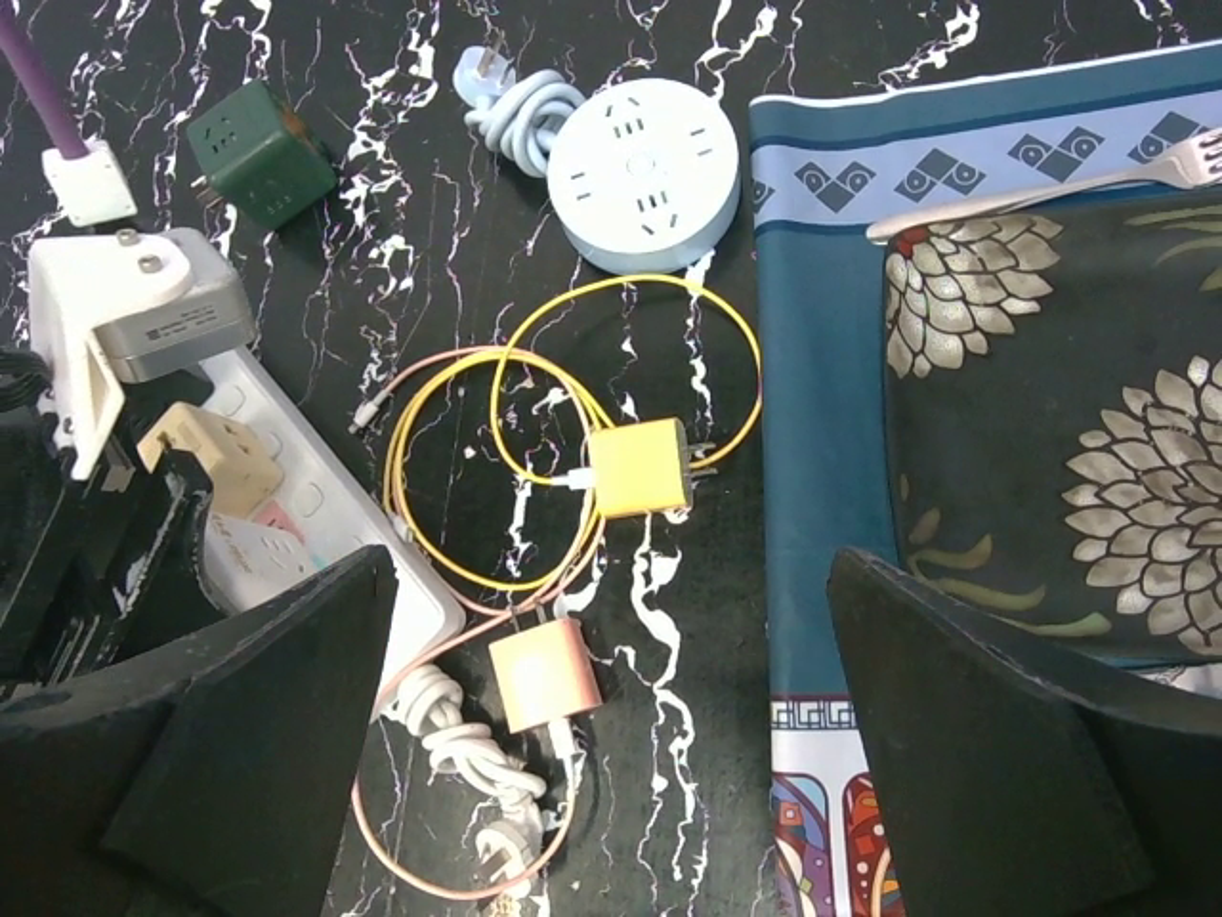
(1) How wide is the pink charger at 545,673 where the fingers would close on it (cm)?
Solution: Probably around 4.3 centimeters.
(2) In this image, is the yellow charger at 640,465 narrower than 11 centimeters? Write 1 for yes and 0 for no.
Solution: 1
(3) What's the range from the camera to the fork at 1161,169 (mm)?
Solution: Its depth is about 345 millimeters.
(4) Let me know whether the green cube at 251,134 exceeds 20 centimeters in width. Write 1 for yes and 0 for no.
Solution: 0
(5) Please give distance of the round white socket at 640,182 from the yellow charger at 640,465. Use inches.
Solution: The distance is about 5.9 inches.
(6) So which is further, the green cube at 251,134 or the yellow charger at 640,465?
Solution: The more distant is the green cube.
